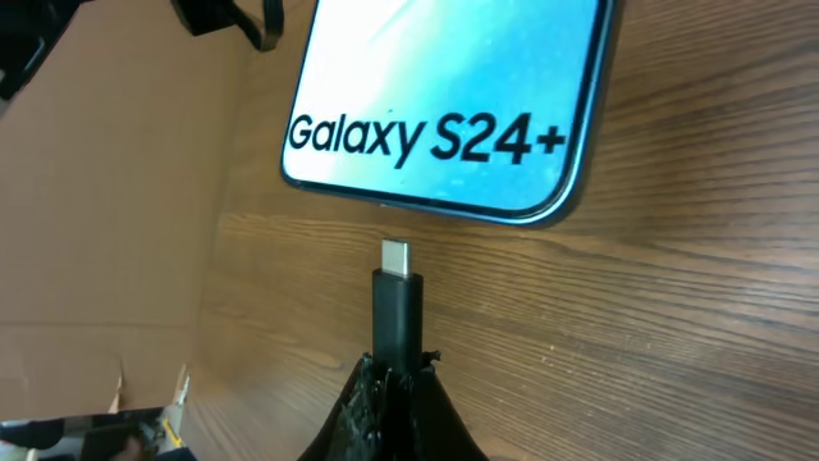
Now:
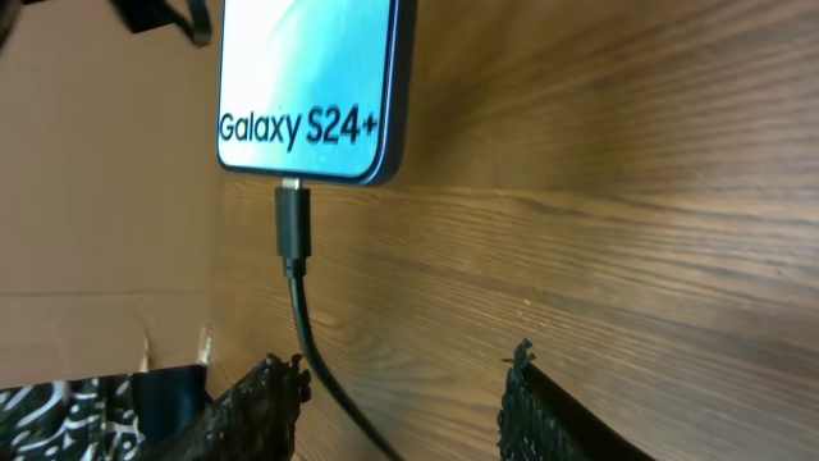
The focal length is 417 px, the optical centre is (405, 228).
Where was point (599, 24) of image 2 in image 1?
[625, 79]
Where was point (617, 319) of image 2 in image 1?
[650, 367]
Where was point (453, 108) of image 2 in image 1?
hidden
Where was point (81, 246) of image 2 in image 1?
[63, 273]
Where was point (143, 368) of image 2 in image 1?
[113, 408]
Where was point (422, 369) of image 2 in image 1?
hidden
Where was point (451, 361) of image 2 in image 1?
[466, 409]
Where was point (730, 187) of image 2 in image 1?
[765, 237]
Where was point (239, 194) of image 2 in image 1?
[236, 226]
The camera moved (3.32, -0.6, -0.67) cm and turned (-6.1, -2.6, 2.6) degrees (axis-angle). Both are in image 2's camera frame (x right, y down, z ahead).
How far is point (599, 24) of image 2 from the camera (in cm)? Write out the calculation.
Same point in image 1: (625, 79)
Lens distortion: small
With the camera's turn undone = (625, 79) rotated by (6.1, 2.6, -2.6) degrees = (652, 11)
Parallax in x = 652 - 599 = 53 px
Pixels from centre = 652 - 405 = 247 px
Depth = (focal length * move right - pixels from centre * move ahead) / parallax = (417 * 3.32 - 247 * (-0.67)) / 53 = (1384.44 - (-165.49)) / 53 = 1549.93 / 53 = 29.2 cm
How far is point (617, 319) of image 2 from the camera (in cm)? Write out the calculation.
Same point in image 1: (650, 367)
Lens distortion: small
With the camera's turn undone = (650, 367) rotated by (6.1, 2.6, -2.6) degrees = (674, 311)
Parallax in x = 674 - 617 = 57 px
Pixels from centre = 674 - 405 = 269 px
Depth = (focal length * move right - pixels from centre * move ahead) / parallax = (417 * 3.32 - 269 * (-0.67)) / 57 = (1384.44 - (-180.23)) / 57 = 1564.67 / 57 = 27.5 cm
